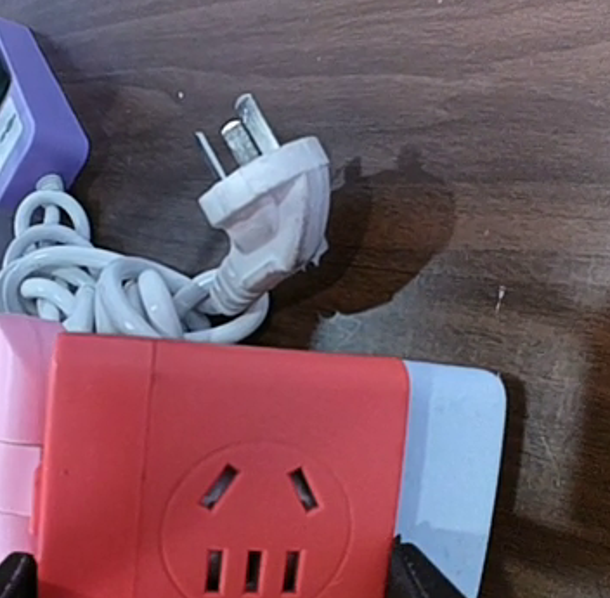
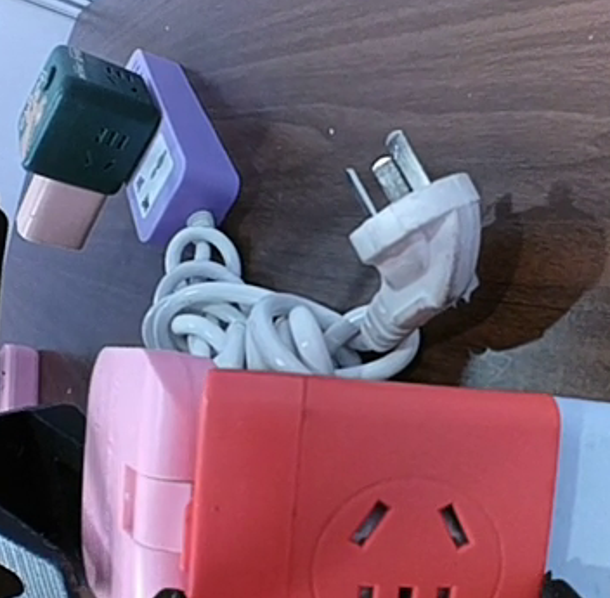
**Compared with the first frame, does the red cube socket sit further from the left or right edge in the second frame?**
left

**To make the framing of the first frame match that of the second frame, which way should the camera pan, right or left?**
left

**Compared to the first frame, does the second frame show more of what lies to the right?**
no

